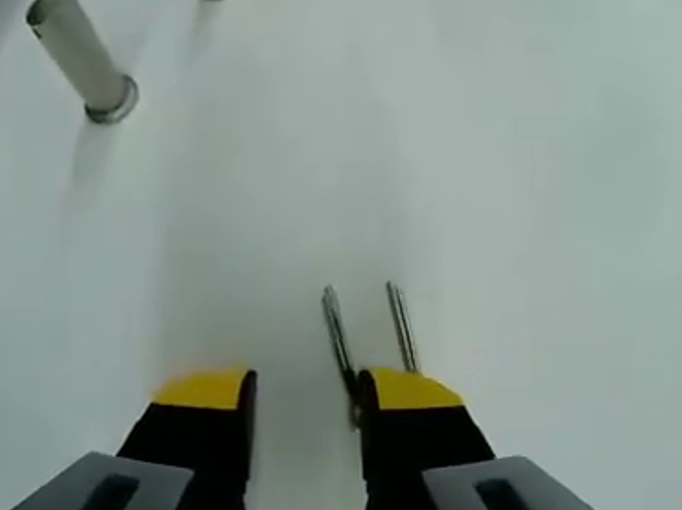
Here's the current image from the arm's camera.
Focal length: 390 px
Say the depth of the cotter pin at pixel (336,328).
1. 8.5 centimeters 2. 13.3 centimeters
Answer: 2
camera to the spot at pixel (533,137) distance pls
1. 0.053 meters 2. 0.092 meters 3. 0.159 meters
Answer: 3
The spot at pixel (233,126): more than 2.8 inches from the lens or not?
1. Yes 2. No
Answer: 1
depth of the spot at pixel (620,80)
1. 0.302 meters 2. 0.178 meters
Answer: 2
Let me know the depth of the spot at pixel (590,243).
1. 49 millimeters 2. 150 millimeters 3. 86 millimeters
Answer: 2
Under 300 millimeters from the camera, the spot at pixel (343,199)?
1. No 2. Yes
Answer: 2
